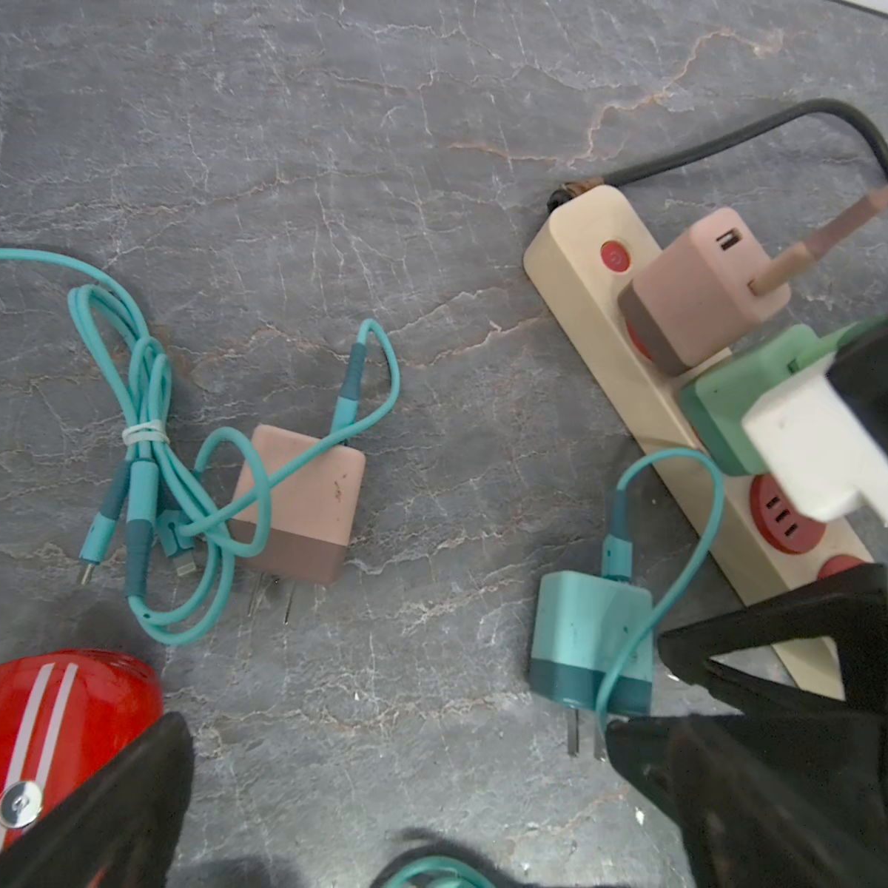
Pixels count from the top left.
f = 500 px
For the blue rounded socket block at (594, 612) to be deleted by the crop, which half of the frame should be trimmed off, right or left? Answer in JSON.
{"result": "right"}

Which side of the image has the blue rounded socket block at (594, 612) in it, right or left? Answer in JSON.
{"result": "right"}

